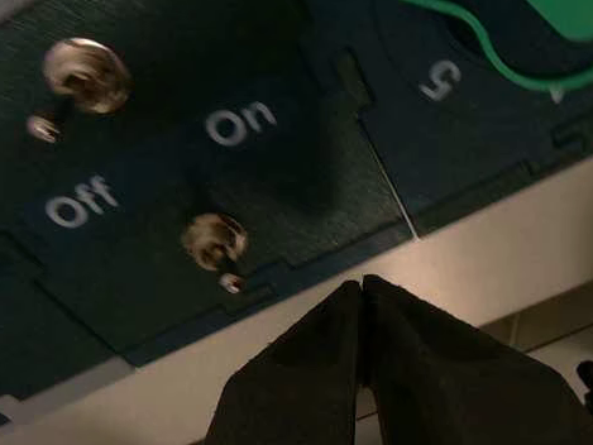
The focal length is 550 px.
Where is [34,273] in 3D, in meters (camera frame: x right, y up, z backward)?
(-0.071, -0.014, -0.154)

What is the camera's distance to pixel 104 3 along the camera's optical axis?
0.379 feet

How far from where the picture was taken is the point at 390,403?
0.383 feet

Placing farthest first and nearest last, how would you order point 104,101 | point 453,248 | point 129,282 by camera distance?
1. point 453,248
2. point 129,282
3. point 104,101

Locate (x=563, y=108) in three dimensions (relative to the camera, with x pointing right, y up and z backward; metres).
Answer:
(0.072, 0.031, -0.142)

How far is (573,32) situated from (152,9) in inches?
3.51

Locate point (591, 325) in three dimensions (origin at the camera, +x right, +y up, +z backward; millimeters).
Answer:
(248, -87, -449)

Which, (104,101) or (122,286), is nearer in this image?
(104,101)

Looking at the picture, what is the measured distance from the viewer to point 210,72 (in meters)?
0.13

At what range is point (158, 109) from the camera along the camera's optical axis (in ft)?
0.43

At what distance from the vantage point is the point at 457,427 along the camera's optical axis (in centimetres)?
7.1

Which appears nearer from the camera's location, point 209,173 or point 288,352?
point 288,352

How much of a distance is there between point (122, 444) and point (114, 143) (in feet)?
0.86

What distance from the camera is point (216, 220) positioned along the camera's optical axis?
0.488 ft

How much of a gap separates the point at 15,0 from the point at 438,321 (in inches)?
4.22

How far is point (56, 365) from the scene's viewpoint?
0.17 m

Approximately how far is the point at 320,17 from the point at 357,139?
33 mm

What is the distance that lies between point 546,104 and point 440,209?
4.1 centimetres

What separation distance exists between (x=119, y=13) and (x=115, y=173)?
40mm

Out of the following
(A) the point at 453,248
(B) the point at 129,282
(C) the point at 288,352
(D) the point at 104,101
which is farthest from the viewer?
(A) the point at 453,248

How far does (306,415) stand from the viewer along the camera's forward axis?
0.07 meters

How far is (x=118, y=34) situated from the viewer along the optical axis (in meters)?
0.12

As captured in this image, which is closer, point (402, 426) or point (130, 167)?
point (402, 426)
